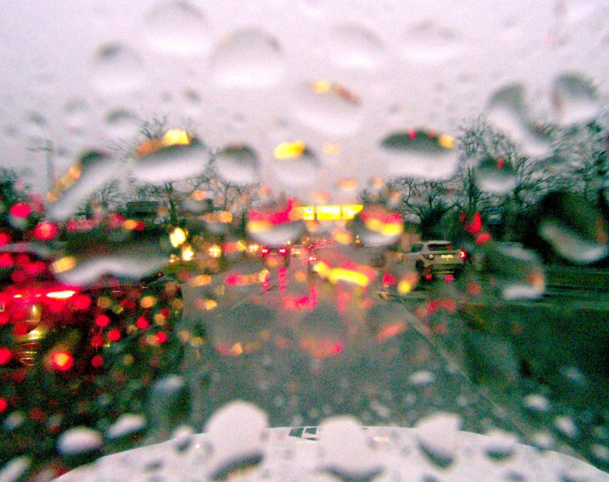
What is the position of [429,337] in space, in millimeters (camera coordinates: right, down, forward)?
(2055, 1541, 7738)

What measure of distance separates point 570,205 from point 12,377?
30163 millimetres

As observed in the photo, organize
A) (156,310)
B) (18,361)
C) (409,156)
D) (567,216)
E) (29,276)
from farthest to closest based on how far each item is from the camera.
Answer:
1. (409,156)
2. (567,216)
3. (156,310)
4. (29,276)
5. (18,361)

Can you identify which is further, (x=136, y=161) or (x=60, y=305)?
(x=136, y=161)

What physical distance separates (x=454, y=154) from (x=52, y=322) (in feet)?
143

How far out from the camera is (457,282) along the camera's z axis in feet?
57.0

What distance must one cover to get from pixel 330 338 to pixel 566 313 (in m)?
63.8

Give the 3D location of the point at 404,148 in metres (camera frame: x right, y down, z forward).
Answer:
(14.94, -13.48, 70.79)

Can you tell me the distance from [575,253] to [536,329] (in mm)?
18353

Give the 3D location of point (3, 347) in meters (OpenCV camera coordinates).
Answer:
(-2.71, 0.95, 4.46)

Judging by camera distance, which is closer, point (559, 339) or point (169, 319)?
point (559, 339)

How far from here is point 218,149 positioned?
34.4 meters

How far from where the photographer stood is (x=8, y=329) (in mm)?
4464

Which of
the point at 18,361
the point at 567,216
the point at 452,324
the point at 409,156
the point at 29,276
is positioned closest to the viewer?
the point at 18,361

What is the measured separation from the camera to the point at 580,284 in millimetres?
14849

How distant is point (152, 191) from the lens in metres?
38.3

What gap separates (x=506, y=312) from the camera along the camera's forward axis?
975 centimetres

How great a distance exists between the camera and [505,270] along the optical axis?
20079mm

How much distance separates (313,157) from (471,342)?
6627 centimetres

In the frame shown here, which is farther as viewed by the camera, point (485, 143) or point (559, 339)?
point (485, 143)

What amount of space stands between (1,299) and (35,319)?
1.12 feet

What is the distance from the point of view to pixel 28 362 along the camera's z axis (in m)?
4.48

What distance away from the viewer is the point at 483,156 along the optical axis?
35.0m
